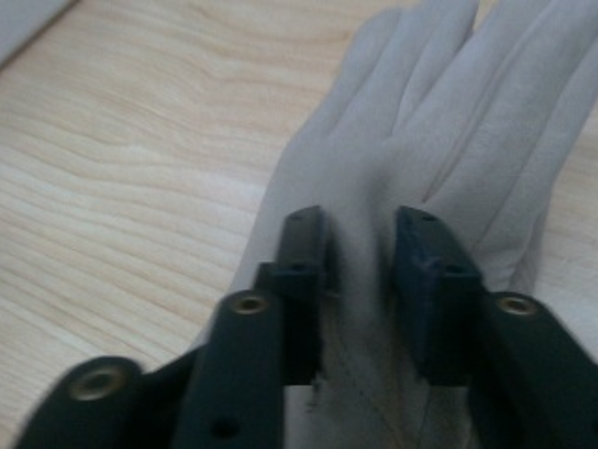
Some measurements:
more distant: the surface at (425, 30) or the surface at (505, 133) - the surface at (425, 30)
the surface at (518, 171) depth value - 4.7 inches
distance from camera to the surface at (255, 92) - 7.3 inches
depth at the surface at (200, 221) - 6.1 inches
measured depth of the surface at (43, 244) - 6.4 inches
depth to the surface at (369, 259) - 4.2 inches
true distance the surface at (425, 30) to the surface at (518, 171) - 3.4 inches
